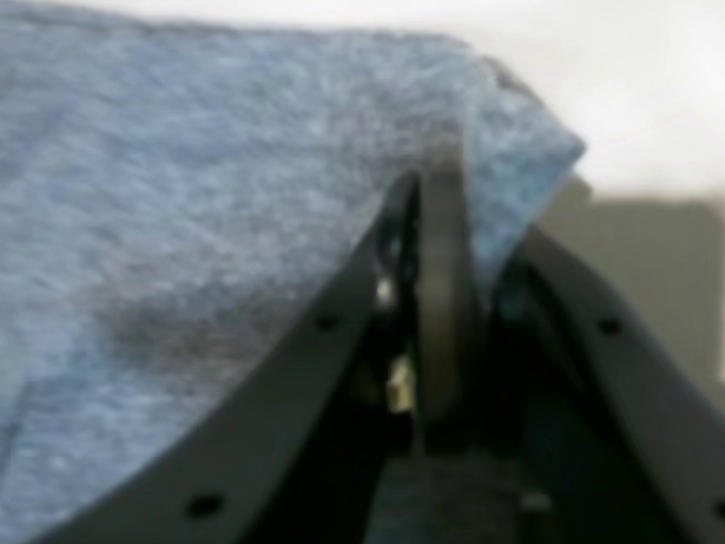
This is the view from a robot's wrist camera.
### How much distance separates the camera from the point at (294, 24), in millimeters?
approx. 123 millimeters

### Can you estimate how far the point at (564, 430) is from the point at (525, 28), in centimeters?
approx. 6.6 centimeters

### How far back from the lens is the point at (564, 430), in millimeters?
approx. 78 millimeters

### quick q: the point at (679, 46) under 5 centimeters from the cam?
no

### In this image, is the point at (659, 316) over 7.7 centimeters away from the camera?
yes

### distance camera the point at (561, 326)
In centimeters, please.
approx. 8.1 centimeters

